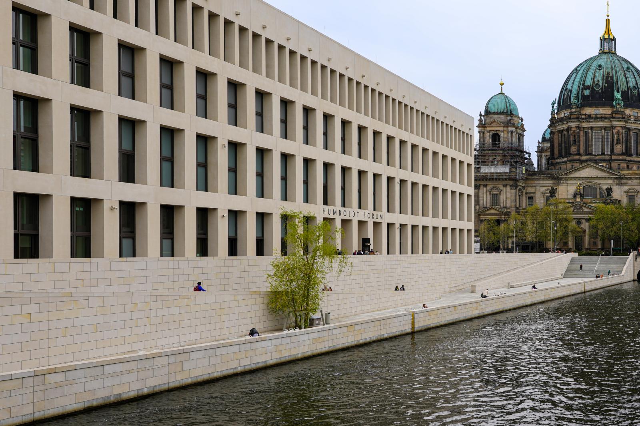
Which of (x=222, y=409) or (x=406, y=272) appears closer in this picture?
(x=222, y=409)

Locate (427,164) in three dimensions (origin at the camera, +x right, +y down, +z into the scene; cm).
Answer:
(1068, -487, 6994)

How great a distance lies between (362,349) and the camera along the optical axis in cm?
3462

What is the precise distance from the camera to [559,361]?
33.2 meters

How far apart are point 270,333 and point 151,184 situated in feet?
33.3

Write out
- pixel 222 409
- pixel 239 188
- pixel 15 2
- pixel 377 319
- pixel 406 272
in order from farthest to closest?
pixel 406 272, pixel 239 188, pixel 377 319, pixel 15 2, pixel 222 409

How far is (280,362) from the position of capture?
1192 inches

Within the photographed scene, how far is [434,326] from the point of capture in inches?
1687

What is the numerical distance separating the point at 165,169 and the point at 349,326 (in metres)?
13.5

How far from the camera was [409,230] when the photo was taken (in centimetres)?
6575

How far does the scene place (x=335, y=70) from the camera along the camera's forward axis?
5369cm

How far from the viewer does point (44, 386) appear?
69.8ft

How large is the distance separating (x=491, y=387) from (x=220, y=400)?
34.5ft

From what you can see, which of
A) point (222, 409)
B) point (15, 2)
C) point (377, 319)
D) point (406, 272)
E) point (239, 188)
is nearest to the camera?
point (222, 409)

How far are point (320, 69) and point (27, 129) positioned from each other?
24765 mm

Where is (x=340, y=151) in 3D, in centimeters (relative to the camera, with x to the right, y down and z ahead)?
(160, -479, 5450)

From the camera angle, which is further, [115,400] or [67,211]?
[67,211]

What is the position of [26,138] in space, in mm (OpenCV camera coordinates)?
(-13329, -3403, 31922)

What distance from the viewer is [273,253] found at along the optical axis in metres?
46.0

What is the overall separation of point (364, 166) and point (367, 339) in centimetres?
2419

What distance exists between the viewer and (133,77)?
36969mm

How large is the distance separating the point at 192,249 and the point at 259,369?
12152 mm

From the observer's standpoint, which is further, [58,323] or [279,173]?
[279,173]
